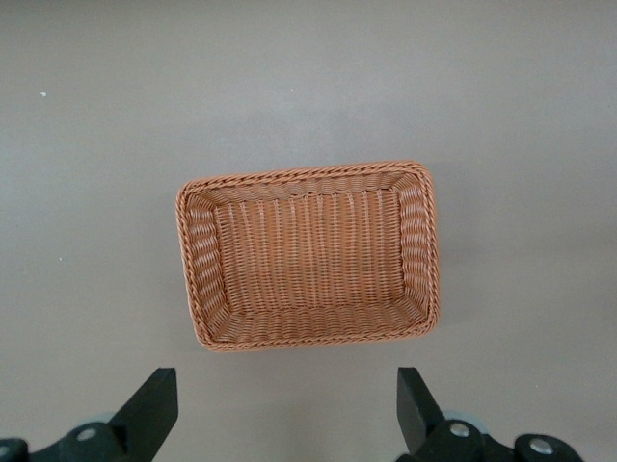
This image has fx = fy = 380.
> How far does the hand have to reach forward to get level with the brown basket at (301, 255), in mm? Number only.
393
